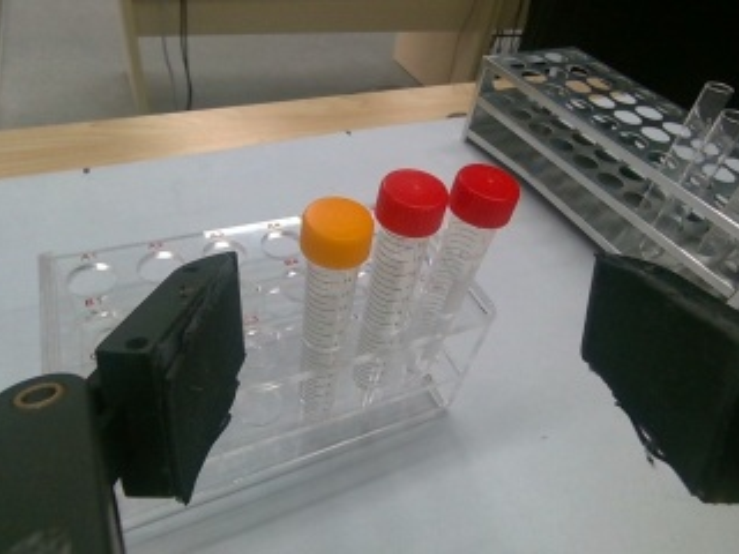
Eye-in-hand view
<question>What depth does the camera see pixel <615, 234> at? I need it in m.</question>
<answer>0.333 m</answer>
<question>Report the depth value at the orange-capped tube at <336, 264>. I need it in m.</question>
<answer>0.142 m</answer>
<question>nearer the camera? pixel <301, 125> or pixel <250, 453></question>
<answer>Pixel <250, 453></answer>
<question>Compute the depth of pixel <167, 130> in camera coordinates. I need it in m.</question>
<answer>0.420 m</answer>
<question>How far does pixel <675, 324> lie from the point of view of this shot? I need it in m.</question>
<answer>0.077 m</answer>
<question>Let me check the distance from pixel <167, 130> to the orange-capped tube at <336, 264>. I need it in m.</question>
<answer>0.344 m</answer>
